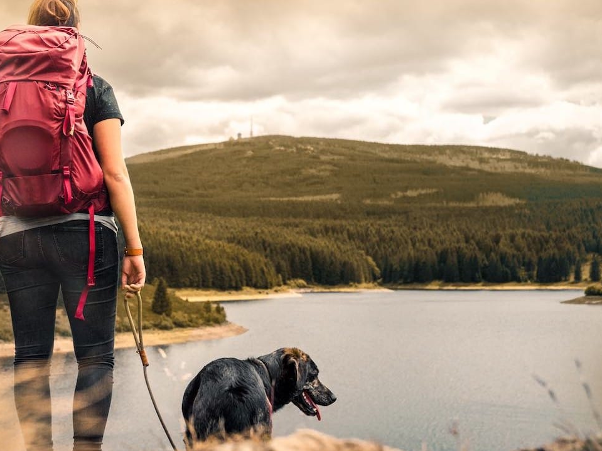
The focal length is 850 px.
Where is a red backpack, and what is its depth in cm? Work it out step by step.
Pixel: (37, 131)
Edge pixels: (30, 26), (75, 317)
Size in the image = sqrt((75 - 30)**2 + (317 - 26)**2) = 294 px
Actual size ~ 99.2 cm
Distance from the camera = focal length * actual size / size in the image = 850 * 99.2 / 294 = 286.8 cm
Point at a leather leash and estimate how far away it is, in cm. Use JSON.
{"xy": [142, 353], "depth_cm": 326.6}
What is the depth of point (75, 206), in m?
2.945
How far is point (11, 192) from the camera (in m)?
2.905
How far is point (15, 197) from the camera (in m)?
2.906
